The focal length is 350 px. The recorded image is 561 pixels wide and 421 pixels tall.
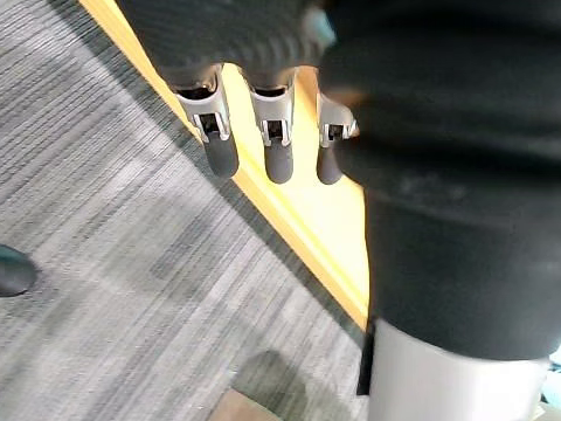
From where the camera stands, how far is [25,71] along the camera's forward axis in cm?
48.9

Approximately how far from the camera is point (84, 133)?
0.521m

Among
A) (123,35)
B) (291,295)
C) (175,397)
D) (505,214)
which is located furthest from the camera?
(291,295)

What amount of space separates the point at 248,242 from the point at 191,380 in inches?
10.00

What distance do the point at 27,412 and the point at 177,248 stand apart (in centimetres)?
28.3

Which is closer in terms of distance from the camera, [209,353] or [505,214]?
[505,214]

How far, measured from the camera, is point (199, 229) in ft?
1.994

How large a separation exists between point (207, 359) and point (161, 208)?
269mm

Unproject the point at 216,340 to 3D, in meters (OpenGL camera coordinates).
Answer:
(-0.112, -0.232, -0.619)

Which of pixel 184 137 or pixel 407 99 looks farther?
pixel 184 137

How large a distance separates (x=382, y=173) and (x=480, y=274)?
2.3 cm

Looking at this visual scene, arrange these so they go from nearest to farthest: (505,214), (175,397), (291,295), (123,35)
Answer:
(505,214)
(123,35)
(175,397)
(291,295)

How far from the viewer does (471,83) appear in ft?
0.157

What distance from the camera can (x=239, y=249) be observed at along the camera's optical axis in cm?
64.9

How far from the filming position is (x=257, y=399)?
0.662 metres

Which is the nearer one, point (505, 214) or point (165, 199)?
point (505, 214)

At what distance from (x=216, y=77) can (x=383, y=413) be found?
0.114 metres

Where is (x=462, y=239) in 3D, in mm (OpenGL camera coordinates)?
(28, -4, -52)

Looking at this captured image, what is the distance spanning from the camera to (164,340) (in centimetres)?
56.8

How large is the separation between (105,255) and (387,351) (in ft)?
1.775

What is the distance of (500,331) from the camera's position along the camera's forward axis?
5.1 centimetres

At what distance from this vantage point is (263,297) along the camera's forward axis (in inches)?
26.68

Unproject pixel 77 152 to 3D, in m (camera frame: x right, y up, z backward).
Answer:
(-0.274, 0.077, -0.515)
